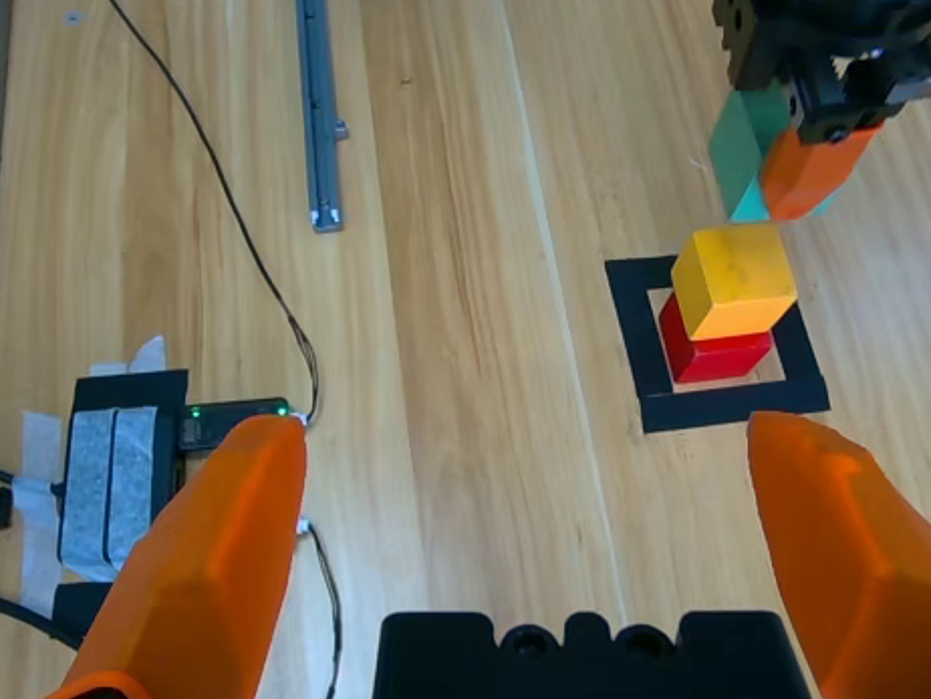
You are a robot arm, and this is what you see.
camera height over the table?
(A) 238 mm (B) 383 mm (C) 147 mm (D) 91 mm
B
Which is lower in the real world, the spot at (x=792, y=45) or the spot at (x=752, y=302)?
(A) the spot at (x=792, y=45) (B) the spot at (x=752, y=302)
B
